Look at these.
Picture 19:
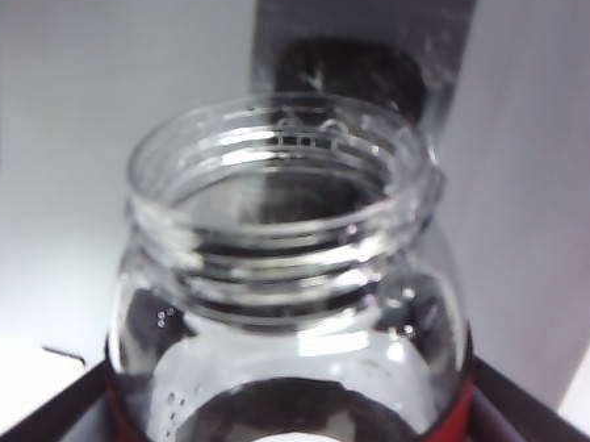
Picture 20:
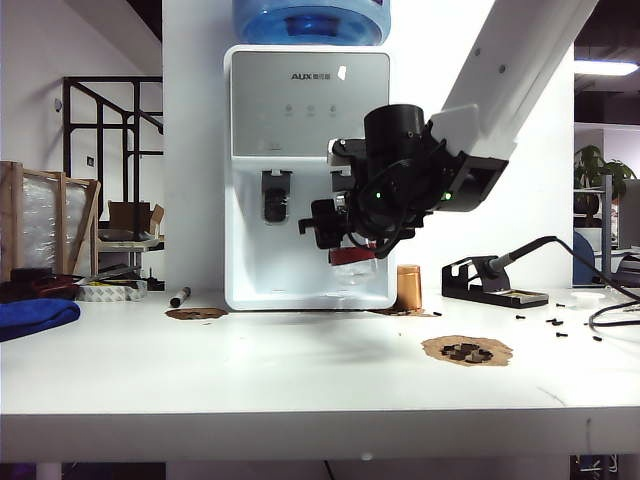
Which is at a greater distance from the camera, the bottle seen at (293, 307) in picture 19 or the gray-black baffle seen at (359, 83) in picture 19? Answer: the gray-black baffle
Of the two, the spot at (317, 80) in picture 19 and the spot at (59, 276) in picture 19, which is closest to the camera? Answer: the spot at (317, 80) in picture 19
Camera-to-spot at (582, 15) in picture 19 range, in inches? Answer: 4.4 inches
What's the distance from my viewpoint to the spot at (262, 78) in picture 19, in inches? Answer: 5.2 inches
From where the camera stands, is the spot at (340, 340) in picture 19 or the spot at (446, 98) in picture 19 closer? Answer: the spot at (340, 340) in picture 19
